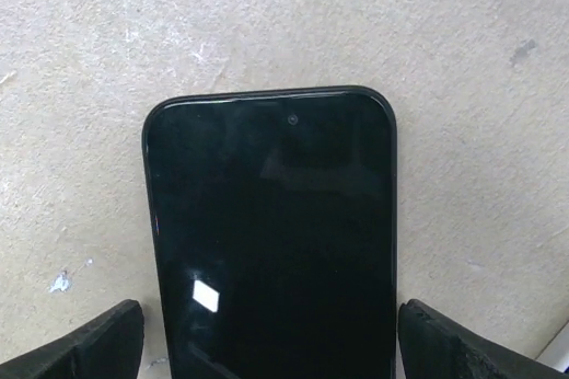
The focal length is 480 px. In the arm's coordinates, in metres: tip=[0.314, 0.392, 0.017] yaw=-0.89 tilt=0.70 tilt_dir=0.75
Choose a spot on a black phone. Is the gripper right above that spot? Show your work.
Black phone: pixel (274, 243)
Going straight down, the gripper lands at: (270, 309)
Error right in the image ~ 0.001 m
Error up in the image ~ 0.021 m
Image right, in the arm's axes = (cos(yaw), sin(yaw)) = (cos(-0.89), sin(-0.89)) = (0.629, -0.777)
Image up, in the arm's axes = (-sin(yaw), cos(yaw)) = (0.777, 0.629)
Move = error right * image right + error up * image up = 0.001 * (0.629, -0.777) + 0.021 * (0.777, 0.629) = (0.017, 0.012) m
Target = tip + move = (0.314, 0.392) + (0.017, 0.012) = (0.331, 0.404) m
Distance to move = sqrt(0.017**2 + 0.012**2) = 0.021 m
Lined up (within 0.02 m)? 0.021 >= 0.02, so no
